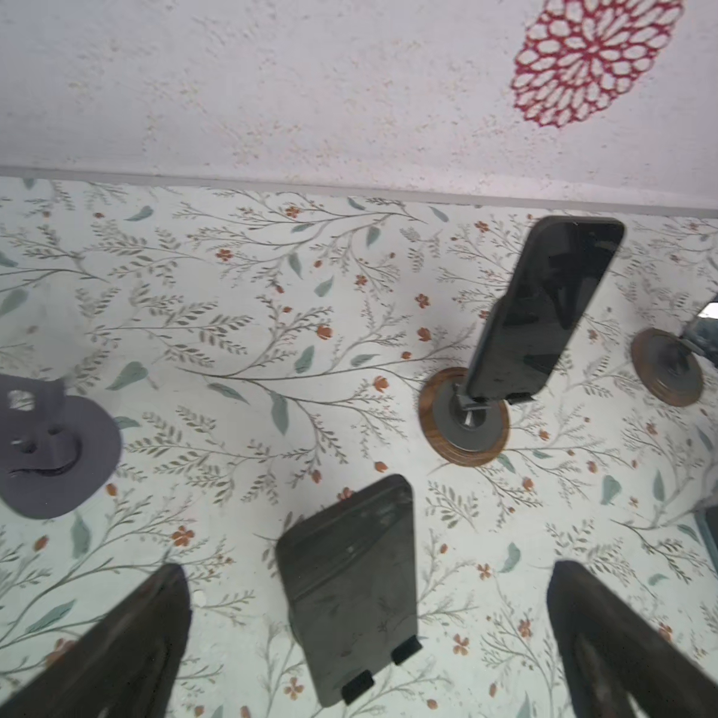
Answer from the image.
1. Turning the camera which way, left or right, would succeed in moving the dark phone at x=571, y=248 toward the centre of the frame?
Right
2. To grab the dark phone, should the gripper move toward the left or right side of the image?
Right
